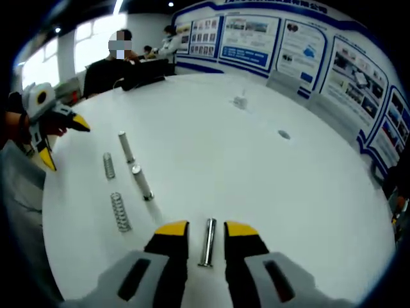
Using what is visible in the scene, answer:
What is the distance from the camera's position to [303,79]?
1.264 m

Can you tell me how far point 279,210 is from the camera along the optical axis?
0.171 m

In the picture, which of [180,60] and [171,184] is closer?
[171,184]

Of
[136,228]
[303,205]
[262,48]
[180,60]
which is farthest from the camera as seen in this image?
[180,60]

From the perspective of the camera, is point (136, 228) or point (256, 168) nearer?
point (136, 228)

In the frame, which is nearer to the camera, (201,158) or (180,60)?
(201,158)

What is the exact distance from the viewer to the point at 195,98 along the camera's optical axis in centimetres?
41.9

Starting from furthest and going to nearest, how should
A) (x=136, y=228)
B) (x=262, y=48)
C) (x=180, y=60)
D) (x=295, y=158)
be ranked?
(x=180, y=60), (x=262, y=48), (x=295, y=158), (x=136, y=228)

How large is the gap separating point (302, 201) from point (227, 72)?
2727 mm

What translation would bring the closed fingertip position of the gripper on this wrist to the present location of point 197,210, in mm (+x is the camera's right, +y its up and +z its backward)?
(-17, -3, -37)

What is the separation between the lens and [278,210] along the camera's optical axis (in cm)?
17.1

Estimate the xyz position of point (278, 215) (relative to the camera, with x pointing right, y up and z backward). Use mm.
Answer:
(103, -83, -164)

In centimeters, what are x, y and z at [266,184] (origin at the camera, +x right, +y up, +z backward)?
(9.7, -4.3, -20.3)

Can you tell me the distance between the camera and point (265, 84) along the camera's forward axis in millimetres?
1810

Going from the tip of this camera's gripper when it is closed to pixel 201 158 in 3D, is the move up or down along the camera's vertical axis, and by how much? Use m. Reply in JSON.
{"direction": "up", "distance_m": 0.062}

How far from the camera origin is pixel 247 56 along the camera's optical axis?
175.7cm

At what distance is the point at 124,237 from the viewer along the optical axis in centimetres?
11.9

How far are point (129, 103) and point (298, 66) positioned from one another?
2.047 m

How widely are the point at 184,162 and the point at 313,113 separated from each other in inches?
34.35

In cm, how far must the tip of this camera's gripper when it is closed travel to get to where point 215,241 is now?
3.5

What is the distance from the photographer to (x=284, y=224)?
0.505 ft

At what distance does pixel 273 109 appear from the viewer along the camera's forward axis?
468 millimetres

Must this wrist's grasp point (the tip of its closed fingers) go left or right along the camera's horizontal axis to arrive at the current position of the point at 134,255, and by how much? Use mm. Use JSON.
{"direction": "left", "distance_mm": 46}

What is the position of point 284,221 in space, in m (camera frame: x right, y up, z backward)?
(0.113, -0.091, -0.158)

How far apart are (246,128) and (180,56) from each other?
409.4 centimetres

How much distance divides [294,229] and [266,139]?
20.8 centimetres

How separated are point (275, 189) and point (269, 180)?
1.9cm
